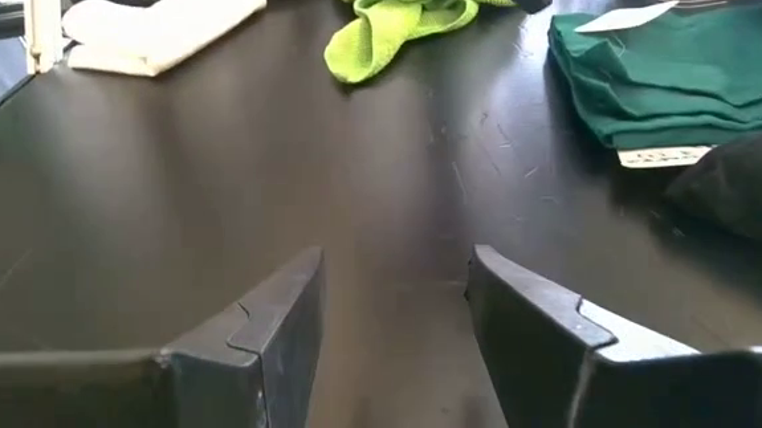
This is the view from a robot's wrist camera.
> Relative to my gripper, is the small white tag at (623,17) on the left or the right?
Right.
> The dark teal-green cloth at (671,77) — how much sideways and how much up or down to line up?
130 mm to the right, 36 mm up.
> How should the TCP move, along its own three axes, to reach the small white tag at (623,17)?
131 mm to the right, 63 mm up, 155 mm forward.
